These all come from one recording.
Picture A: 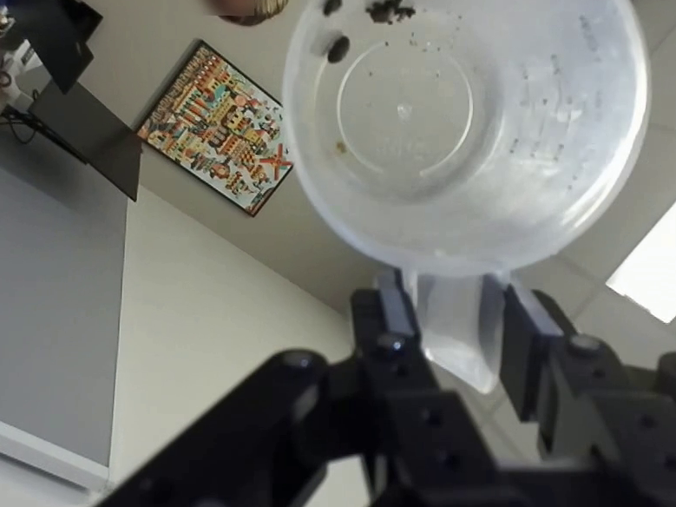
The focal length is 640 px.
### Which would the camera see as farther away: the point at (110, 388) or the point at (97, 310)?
the point at (97, 310)

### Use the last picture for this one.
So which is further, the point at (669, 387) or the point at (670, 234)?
the point at (670, 234)

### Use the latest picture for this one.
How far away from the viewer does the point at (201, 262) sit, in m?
around 2.75 meters

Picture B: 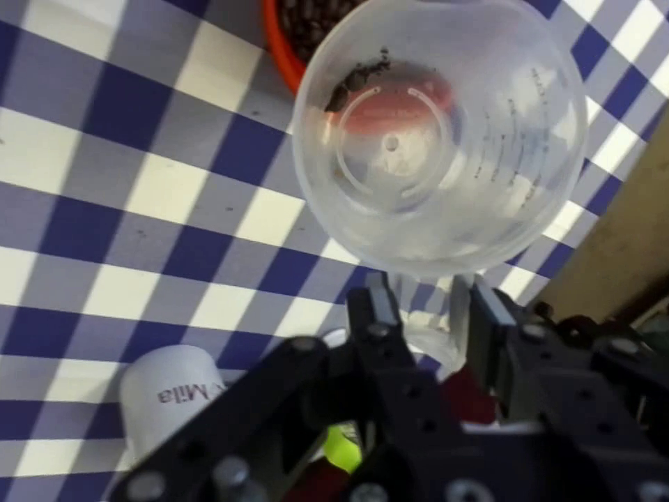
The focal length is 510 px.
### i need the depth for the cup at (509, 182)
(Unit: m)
around 0.17 meters

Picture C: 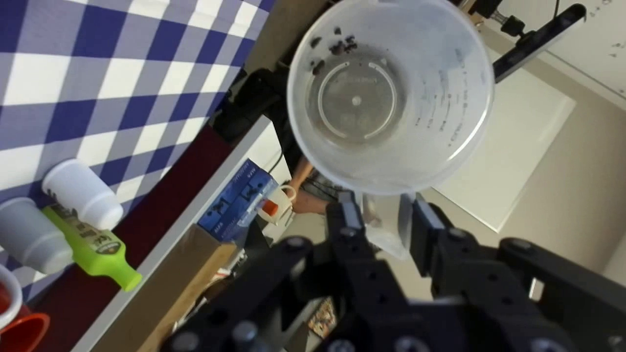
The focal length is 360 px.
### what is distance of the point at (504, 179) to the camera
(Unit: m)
around 2.87 meters

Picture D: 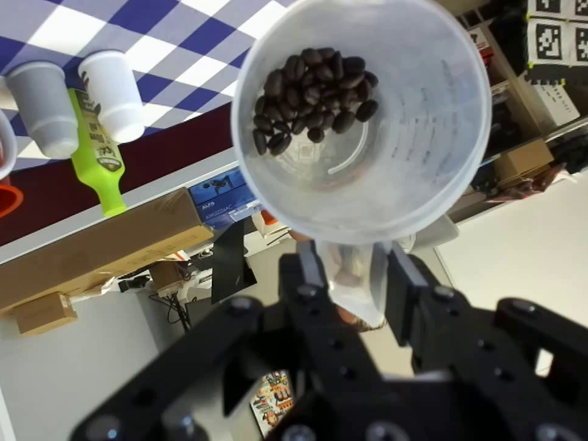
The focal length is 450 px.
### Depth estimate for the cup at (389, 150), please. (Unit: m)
around 0.18 meters

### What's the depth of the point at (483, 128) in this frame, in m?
around 0.15 meters

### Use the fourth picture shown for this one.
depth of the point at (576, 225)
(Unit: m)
around 2.93 meters

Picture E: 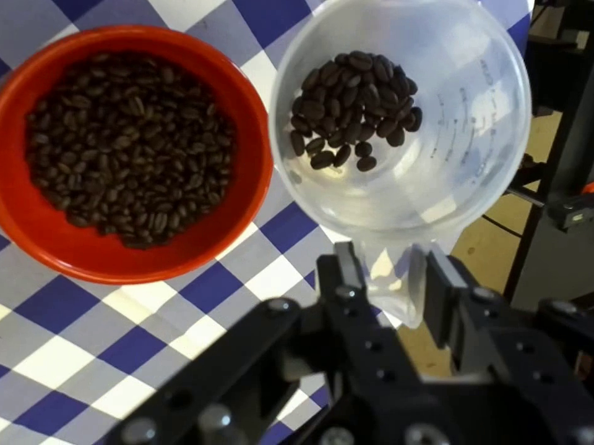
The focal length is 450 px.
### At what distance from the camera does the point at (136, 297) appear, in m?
around 0.36 meters

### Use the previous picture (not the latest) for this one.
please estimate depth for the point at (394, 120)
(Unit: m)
around 0.18 meters

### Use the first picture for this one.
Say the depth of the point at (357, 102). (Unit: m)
around 0.18 meters

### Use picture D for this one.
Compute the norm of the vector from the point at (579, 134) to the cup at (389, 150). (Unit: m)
around 2.56 meters

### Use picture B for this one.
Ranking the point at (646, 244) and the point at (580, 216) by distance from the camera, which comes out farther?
the point at (646, 244)

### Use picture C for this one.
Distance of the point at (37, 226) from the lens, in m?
around 0.31 meters

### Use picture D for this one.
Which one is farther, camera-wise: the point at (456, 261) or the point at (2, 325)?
the point at (456, 261)

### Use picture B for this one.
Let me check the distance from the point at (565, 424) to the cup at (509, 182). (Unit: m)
around 0.10 meters

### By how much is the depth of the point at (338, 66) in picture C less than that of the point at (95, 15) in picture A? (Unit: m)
2.88 meters

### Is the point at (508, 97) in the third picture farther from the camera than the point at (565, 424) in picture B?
yes

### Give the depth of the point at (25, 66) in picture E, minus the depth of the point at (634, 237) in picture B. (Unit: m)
-1.73 meters

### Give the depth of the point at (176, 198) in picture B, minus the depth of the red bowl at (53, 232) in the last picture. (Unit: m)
0.06 meters

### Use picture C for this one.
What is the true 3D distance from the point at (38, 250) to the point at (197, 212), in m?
around 0.41 meters

